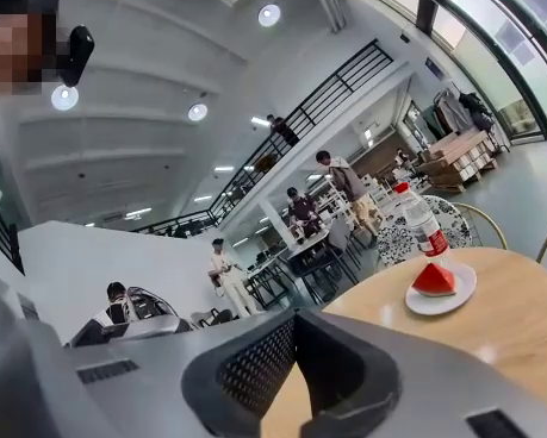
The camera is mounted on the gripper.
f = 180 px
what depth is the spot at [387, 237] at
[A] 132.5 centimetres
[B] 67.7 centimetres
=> [B]
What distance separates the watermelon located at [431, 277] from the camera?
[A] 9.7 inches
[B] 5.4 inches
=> [A]
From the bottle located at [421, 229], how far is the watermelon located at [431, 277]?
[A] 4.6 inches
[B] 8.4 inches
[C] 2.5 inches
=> [A]
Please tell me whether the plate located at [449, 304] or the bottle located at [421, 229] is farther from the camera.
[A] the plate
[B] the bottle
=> [B]
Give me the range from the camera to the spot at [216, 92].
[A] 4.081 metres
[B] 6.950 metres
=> [A]
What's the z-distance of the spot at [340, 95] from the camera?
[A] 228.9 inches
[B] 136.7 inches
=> [B]
